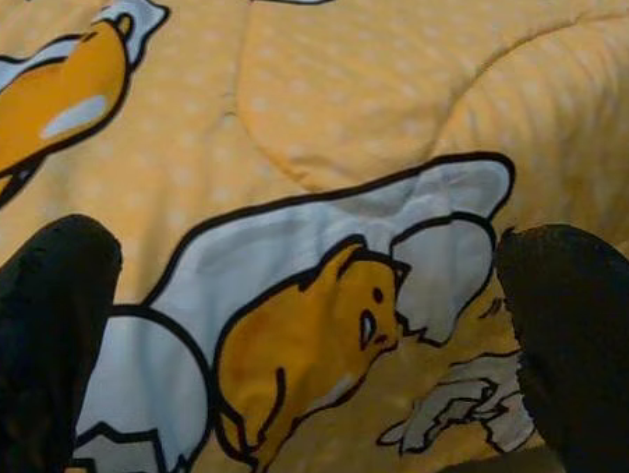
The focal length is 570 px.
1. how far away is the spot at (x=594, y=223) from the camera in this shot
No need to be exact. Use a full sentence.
The camera sees the spot at (x=594, y=223) at a depth of 45cm.
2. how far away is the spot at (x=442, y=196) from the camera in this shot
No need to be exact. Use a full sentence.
The camera sees the spot at (x=442, y=196) at a depth of 34cm.
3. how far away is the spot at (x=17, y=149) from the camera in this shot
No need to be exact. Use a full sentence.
The camera sees the spot at (x=17, y=149) at a depth of 30cm.
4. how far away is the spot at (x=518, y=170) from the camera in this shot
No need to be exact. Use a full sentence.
The camera sees the spot at (x=518, y=170) at a depth of 37cm.
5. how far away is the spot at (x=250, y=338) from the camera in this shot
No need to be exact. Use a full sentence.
The camera sees the spot at (x=250, y=338) at a depth of 32cm.
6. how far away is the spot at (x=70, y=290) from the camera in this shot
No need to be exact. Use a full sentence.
The camera sees the spot at (x=70, y=290) at a depth of 8cm.
